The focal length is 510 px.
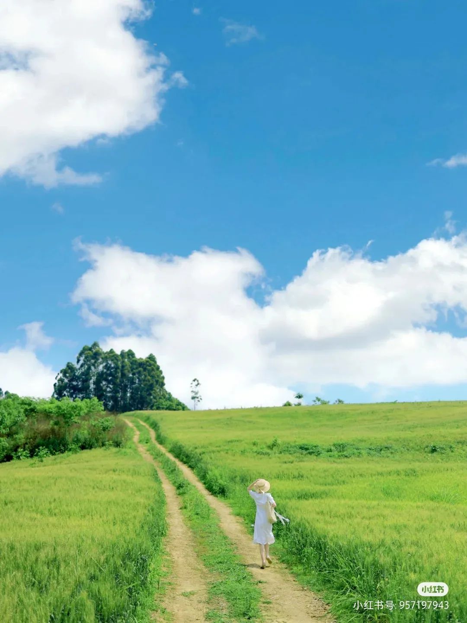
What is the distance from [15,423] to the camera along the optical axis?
50.7 m

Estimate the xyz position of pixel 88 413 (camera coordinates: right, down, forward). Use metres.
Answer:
(-16.10, 11.38, 56.09)

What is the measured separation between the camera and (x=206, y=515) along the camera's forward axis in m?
20.5

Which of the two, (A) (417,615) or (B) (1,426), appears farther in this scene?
(B) (1,426)

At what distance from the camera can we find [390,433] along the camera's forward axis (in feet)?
175

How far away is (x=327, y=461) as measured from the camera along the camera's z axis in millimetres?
37562

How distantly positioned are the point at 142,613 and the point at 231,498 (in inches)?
546

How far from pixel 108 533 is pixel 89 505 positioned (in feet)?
19.6

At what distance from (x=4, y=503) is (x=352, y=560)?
59.8 ft

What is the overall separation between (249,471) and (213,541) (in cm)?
1256

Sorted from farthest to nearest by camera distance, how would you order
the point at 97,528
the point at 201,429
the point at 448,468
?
the point at 201,429 → the point at 448,468 → the point at 97,528

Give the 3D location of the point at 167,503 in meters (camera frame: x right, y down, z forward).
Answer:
(-3.08, 9.06, 23.80)

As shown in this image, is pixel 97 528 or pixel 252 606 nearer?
pixel 252 606

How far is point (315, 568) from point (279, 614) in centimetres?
271

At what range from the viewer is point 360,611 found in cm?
1052

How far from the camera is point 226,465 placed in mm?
32281

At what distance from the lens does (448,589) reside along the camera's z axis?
408 inches

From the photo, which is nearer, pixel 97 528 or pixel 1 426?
pixel 97 528

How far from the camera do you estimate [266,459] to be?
37500 millimetres

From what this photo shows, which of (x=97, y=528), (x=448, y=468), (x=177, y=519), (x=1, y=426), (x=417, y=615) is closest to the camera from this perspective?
(x=417, y=615)

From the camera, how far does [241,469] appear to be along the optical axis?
29969 millimetres

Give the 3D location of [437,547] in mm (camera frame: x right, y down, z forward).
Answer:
(5540, 6390, 13703)

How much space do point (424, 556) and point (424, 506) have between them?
30.4 feet
